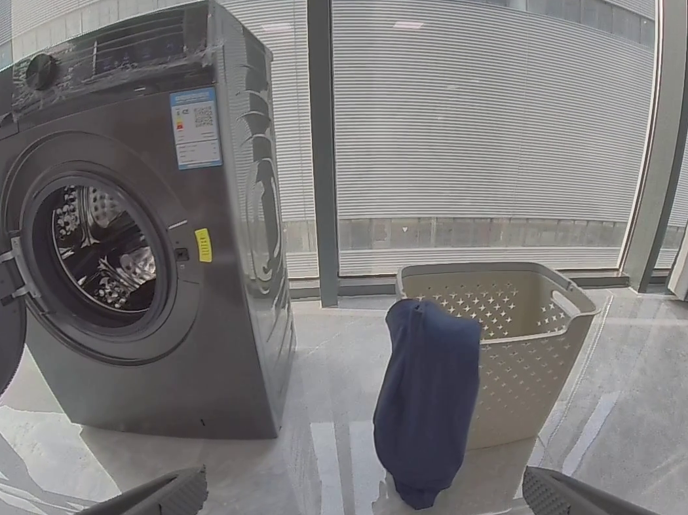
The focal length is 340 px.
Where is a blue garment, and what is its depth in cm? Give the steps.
Pixel: (427, 400)
Edge pixels: (378, 399), (473, 410)
Apparent size = sqrt((473 - 378)^2 + (410 - 399)^2) = 96 px
Real size ≈ 15.9 cm
Distance from the camera = focal length * real size / apparent size = 340 * 15.9 / 96 = 56.3 cm
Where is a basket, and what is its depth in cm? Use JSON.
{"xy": [536, 319], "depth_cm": 77.5}
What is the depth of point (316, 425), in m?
0.792
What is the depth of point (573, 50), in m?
1.002
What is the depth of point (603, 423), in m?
0.732
